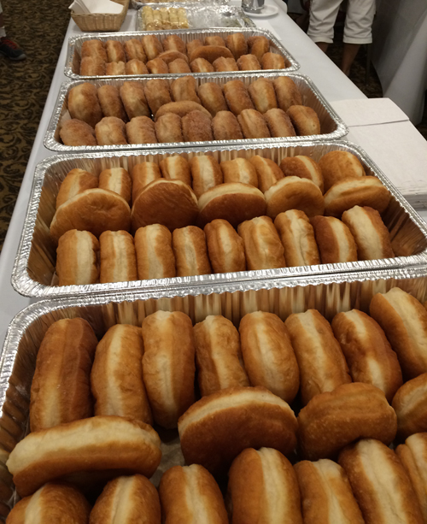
Of the row of doughnuts at (220, 247) and the golden brown doughnut at (84, 452), which sits deeper in the scene?
the row of doughnuts
Camera-to-round doughnut at (235, 426) range?
about 472 millimeters
i need the depth for the spot at (81, 355)
about 524 millimeters
Need the closer of the spot at (406, 175) and the spot at (297, 301) to the camera.
the spot at (297, 301)
Check whether the distance from the camera to the spot at (248, 117) is below 400 millimeters. Return a boolean.
false
What's the straight distance from the golden brown doughnut at (84, 452) over to the spot at (406, 175)?
about 537 millimeters
